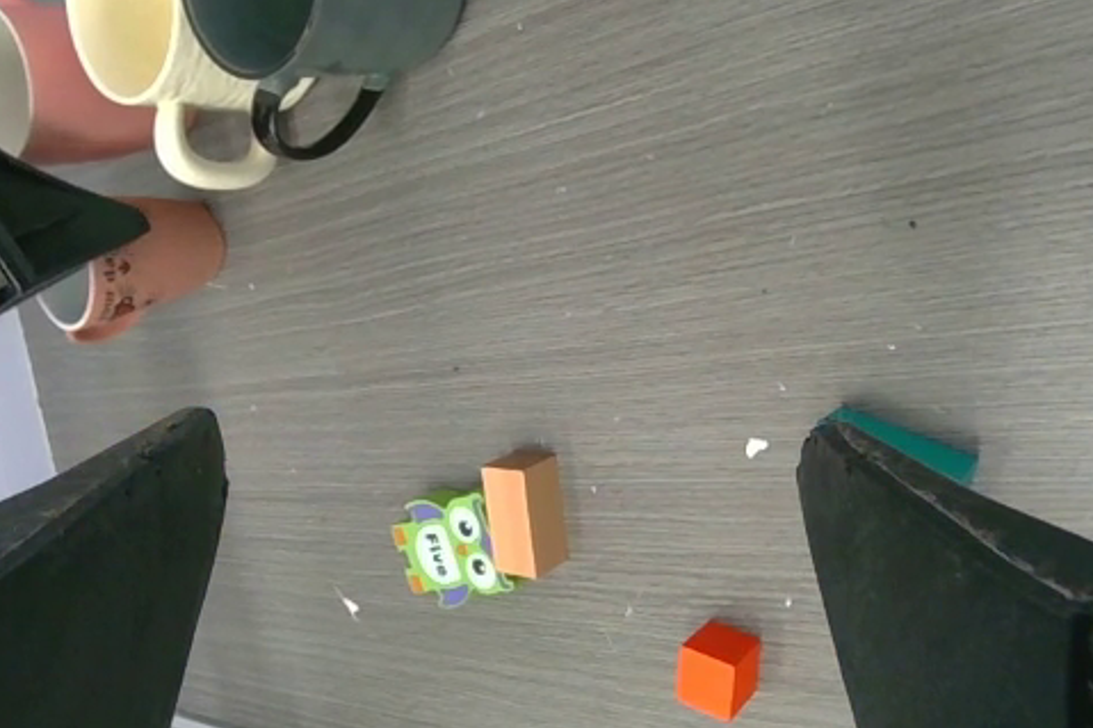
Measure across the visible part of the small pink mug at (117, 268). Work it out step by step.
Real span ≈ 10.1 cm
Opposite edges: (47, 310), (212, 212)
Span in the image = √((212 − 47)² + (310 − 212)²) = 192 px
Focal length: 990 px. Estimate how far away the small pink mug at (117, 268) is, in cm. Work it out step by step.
Distance = focal length × real span ÷ span in the image = 990 × 10.1 ÷ 192 = 52.1 cm
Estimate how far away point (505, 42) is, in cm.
41.9
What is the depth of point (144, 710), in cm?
11.8
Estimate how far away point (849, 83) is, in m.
0.334
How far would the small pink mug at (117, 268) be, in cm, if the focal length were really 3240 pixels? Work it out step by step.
Distance = focal length × real span ÷ span in the image = 3240 × 10.1 ÷ 192 = 170.4 cm
